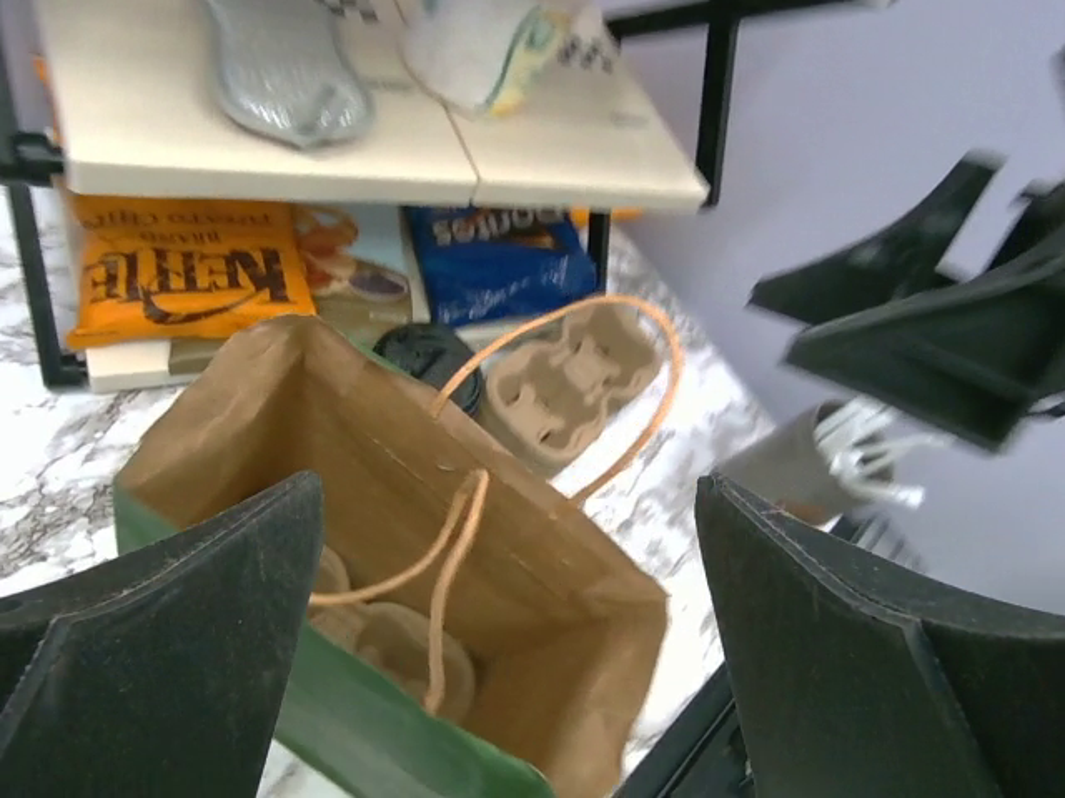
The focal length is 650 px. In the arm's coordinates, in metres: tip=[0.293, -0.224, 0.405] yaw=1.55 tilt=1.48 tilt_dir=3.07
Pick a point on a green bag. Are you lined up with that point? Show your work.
Green bag: pixel (556, 615)
Where the gripper would land if lowered straight down: (365, 634)
Offset right in the image ≈ 0.113 m
Offset up in the image ≈ 0.035 m
Image right, in the arm's axes = (cos(yaw), sin(yaw)) = (cos(1.55), sin(1.55)) = (0.021, 1.000)
Image up, in the arm's axes = (-sin(yaw), cos(yaw)) = (-1.000, 0.021)
Move = offset right * image right + offset up * image up = 0.113 * (0.021, 1.000) + 0.035 * (-1.000, 0.021) = (-0.033, 0.114) m
Target = tip + move = (0.293, -0.224) + (-0.033, 0.114) = (0.260, -0.110) m
Distance to move = sqrt((-0.033)^2 + 0.114^2) = 0.119 m
Lined up (within 0.02 m)? 0.119 >= 0.02, so no
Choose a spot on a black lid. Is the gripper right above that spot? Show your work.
Black lid: pixel (430, 353)
Where the gripper would land if lowered straight down: (365, 634)
Offset right in the image ≈ 0.045 m
Offset up in the image ≈ 0.242 m
Image right, in the arm's axes = (cos(yaw), sin(yaw)) = (cos(1.55), sin(1.55)) = (0.021, 1.000)
Image up, in the arm's axes = (-sin(yaw), cos(yaw)) = (-1.000, 0.021)
Move = offset right * image right + offset up * image up = 0.045 * (0.021, 1.000) + 0.242 * (-1.000, 0.021) = (-0.241, 0.050) m
Target = tip + move = (0.293, -0.224) + (-0.241, 0.050) = (0.052, -0.174) m
Distance to move = sqrt((-0.241)^2 + 0.050^2) = 0.246 m
Lined up (within 0.02 m)? 0.246 >= 0.02, so no
